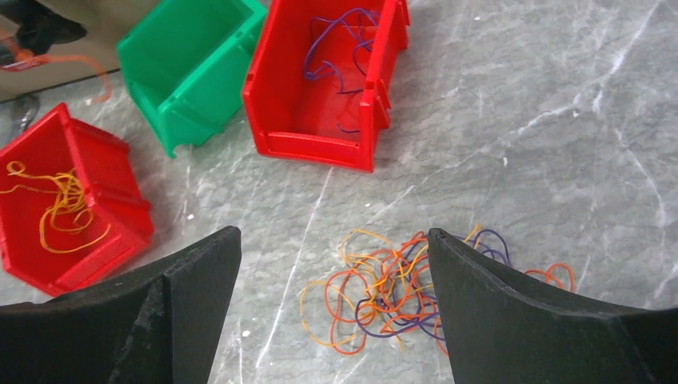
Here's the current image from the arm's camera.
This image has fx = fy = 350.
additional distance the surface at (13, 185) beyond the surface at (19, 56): 7.4 cm
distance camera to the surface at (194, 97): 33.7 cm
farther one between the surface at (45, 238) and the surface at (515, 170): the surface at (45, 238)
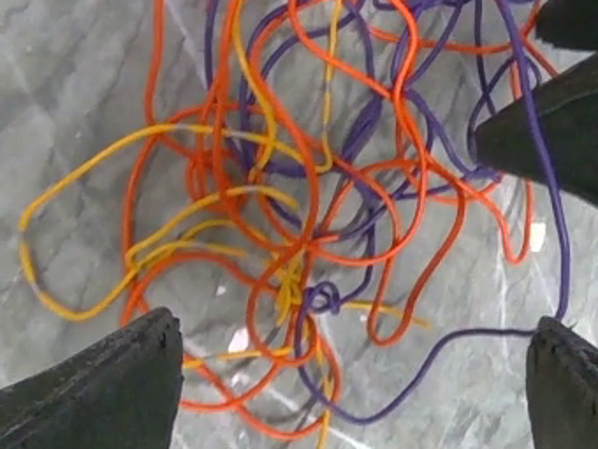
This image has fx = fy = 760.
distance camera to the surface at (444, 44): 22.7 cm
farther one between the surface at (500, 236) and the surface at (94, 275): the surface at (500, 236)
